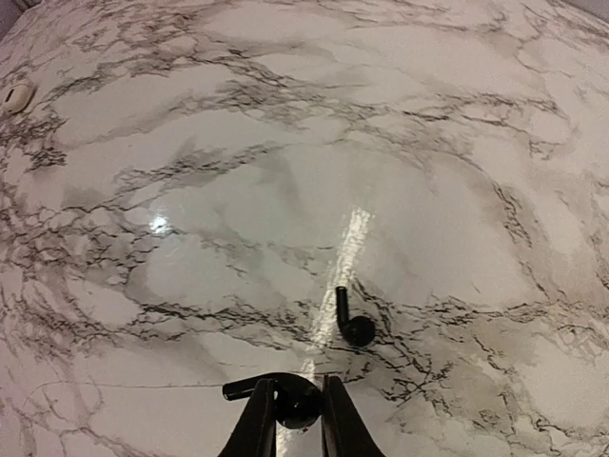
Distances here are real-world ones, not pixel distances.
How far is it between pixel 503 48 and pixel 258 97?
201mm

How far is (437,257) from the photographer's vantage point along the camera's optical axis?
0.165 m

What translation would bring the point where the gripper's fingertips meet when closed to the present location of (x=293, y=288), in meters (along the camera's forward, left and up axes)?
(0.080, 0.003, 0.018)

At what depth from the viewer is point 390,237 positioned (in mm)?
173

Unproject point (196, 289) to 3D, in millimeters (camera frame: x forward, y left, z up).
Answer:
(183, 58, -37)

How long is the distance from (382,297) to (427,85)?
14.5 centimetres

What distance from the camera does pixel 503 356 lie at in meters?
0.141

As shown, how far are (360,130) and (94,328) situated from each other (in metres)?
0.219

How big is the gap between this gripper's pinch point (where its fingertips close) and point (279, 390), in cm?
0.9

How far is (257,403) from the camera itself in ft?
0.250

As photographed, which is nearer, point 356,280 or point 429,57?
point 356,280

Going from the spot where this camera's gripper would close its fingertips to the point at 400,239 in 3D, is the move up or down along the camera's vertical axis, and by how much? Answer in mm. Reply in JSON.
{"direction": "up", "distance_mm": 45}

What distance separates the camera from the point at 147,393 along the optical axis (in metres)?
0.168

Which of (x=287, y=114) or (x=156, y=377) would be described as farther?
(x=287, y=114)

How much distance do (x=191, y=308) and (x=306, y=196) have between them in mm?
93

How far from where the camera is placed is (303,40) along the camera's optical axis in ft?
0.752

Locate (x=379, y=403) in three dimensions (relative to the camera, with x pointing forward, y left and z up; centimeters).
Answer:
(14.7, -4.2, -9.0)

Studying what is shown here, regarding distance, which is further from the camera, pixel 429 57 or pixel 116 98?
pixel 116 98

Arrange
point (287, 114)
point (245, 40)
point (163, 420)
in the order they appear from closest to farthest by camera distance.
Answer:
point (163, 420), point (287, 114), point (245, 40)

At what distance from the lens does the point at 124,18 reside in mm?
300

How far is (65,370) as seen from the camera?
0.594 feet

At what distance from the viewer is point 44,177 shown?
9.50 inches

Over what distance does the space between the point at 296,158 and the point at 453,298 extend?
121mm

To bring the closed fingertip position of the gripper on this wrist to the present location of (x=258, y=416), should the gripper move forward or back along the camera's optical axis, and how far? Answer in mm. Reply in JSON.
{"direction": "back", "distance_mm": 23}

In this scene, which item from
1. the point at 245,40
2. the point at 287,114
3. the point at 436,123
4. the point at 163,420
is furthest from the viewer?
the point at 245,40

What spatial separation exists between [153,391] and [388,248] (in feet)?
0.530

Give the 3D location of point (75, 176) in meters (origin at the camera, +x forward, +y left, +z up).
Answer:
(0.231, 0.185, 0.042)
